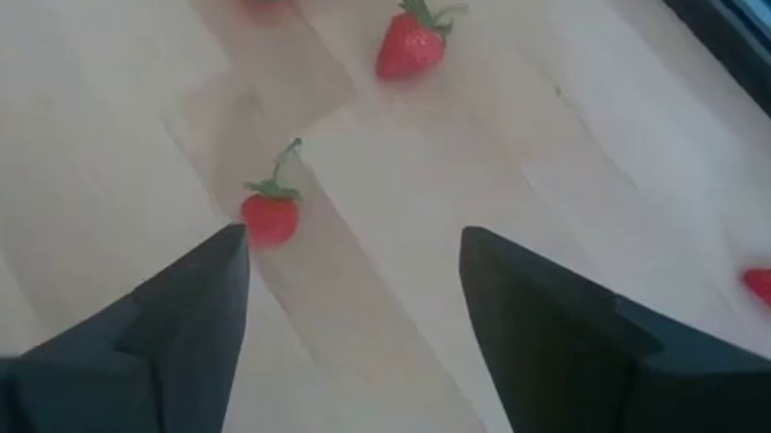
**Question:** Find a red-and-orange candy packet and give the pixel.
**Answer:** no red-and-orange candy packet visible

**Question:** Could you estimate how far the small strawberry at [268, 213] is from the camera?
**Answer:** around 24.2 centimetres

